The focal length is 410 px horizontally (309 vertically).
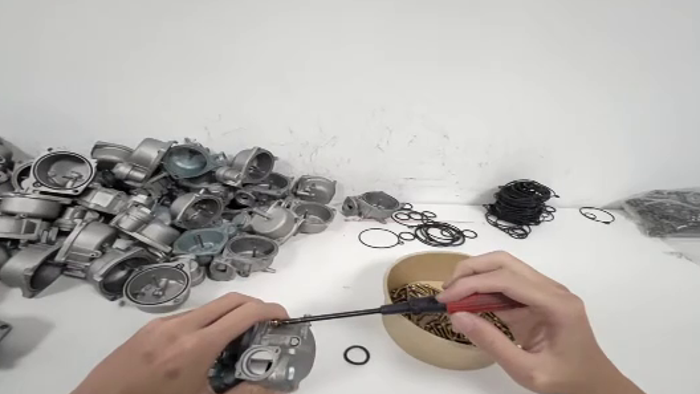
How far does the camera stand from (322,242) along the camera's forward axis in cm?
52.0

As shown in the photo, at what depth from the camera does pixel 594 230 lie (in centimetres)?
64.2

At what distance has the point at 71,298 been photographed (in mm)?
406

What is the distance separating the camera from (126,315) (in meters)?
0.400

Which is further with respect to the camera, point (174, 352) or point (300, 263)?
point (300, 263)

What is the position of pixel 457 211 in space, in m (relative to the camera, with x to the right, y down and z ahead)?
(0.168, 0.027, 0.637)

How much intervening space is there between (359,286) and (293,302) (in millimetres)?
76

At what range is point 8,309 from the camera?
1.248 ft

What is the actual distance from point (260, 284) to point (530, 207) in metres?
0.401

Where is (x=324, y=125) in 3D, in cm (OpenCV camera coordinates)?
(-3.2, -12.6, 54.3)

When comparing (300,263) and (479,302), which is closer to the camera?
(479,302)

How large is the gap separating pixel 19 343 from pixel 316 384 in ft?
0.815

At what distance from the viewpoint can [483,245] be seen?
1.817 ft

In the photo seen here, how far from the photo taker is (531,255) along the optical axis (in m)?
0.548

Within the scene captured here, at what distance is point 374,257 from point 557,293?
10.44 inches

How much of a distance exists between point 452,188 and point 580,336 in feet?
1.334

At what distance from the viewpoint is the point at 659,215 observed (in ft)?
2.129

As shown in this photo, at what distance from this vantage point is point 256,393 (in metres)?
0.271

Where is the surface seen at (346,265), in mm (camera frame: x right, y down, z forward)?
(-3, 105, 484)

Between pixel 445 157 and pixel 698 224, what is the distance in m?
0.409
